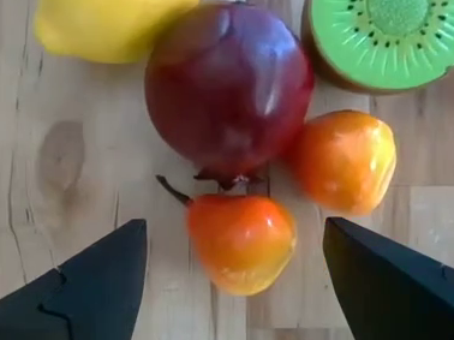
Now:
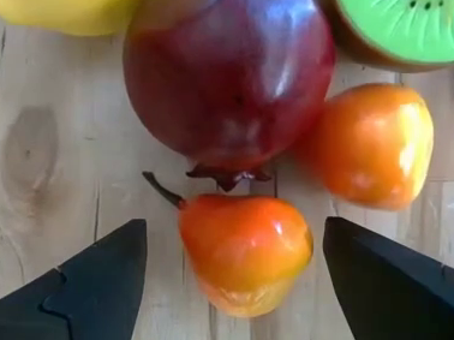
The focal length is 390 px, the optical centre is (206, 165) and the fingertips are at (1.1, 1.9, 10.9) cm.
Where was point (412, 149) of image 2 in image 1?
[376, 160]
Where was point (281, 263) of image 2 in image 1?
[271, 250]
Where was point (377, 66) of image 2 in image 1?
[349, 90]
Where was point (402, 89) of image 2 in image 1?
[371, 111]
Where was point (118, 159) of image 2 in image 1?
[135, 165]
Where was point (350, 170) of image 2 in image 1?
[326, 177]
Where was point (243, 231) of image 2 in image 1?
[240, 224]
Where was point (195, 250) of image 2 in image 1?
[199, 240]
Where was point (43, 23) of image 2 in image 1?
[82, 55]
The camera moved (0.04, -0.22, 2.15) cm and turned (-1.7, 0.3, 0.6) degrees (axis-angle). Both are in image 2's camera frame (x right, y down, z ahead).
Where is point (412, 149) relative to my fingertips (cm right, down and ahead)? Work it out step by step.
Match in image 1: (376, 160)
Lens distortion: small
Without the rotation = (376, 160) rotated by (1.7, -0.3, -0.6) degrees = (374, 147)
Disparity in x = 374 - 412 = -38 px
Pixels from centre = 374 - 206 = 168 px
Depth = (focal length × move right - pixels from centre × move ahead) / disparity = (390 × 0.04 - 168 × 2.15) / (-38) = (15.6 - 361.2) / (-38) = -345.6 / (-38) = 9.1 cm
Right of the camera = (x - centre x) × depth / focal length = (412 - 206) × 9.1 / 390 = 4.8 cm
Down from the camera = (y - centre y) × depth / focal length = (149 - 165) × 9.1 / 390 = -0.4 cm
From the fingertips = (right, down, depth) - fingertips = (4.8, -0.4, 9.1) - (1.1, 1.9, 10.9) = (3.7, -2.3, -1.8) cm
Between the fingers? no
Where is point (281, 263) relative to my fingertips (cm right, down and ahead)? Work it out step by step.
Match in image 1: (271, 250)
Lens distortion: small
Without the rotation = (271, 250) rotated by (1.7, -0.3, -0.6) degrees = (269, 237)
Disparity in y = 237 - 263 = -26 px
Pixels from centre = 237 - 165 = 72 px
Depth = (focal length × move down - pixels from centre × move ahead) / disparity = (390 × (-0.22) - 72 × 2.15) / (-26) = (-85.8 - 154.8) / (-26) = -240.6 / (-26) = 9.3 cm
Right of the camera = (x - centre x) × depth / focal length = (281 - 206) × 9.3 / 390 = 1.8 cm
Down from the camera = (y - centre y) × depth / focal length = (263 - 165) × 9.3 / 390 = 2.3 cm
From the fingertips = (right, down, depth) - fingertips = (1.8, 2.3, 9.3) - (1.1, 1.9, 10.9) = (0.7, 0.4, -1.6) cm
Between the fingers? yes
